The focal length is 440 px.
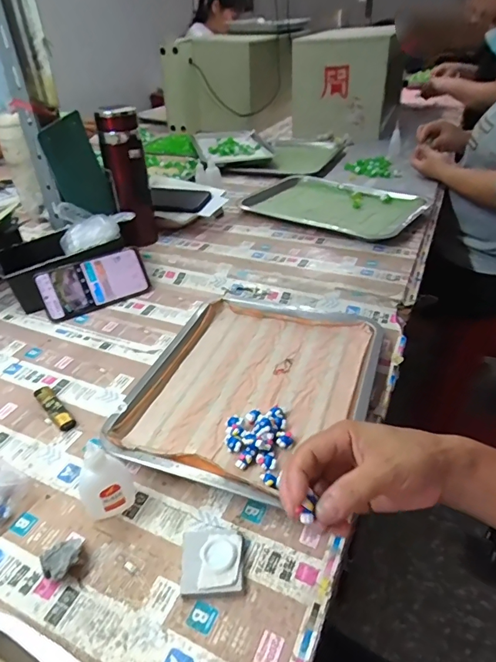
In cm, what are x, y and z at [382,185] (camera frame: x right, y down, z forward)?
(28.7, -30.9, 93.6)

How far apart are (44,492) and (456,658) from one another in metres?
0.898

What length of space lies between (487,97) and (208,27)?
3.829 ft

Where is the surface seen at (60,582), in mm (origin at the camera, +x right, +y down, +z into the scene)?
(-154, 207, 361)

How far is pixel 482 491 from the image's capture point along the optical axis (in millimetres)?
332

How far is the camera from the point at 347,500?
0.984 feet

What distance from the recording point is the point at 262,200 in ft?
3.144

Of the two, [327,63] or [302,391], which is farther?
[327,63]

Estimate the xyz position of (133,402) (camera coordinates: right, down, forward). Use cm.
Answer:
(-13.0, 8.1, 49.9)

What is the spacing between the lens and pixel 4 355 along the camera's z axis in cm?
60.7

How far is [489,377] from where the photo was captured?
1238 mm

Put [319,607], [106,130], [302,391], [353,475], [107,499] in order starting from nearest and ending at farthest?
[353,475], [319,607], [107,499], [302,391], [106,130]

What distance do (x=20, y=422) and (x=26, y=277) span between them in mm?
241

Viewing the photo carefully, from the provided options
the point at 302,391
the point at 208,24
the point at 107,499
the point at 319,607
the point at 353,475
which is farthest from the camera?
the point at 208,24

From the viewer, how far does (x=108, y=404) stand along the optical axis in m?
0.530

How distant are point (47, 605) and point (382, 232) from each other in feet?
2.305

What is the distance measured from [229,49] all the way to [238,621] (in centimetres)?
137.4

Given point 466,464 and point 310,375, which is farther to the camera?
point 310,375

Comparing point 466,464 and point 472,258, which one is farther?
point 472,258

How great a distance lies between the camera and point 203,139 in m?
1.277

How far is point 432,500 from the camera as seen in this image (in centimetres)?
33.8

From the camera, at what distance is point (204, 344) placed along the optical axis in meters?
0.606

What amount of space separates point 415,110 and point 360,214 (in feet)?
2.370
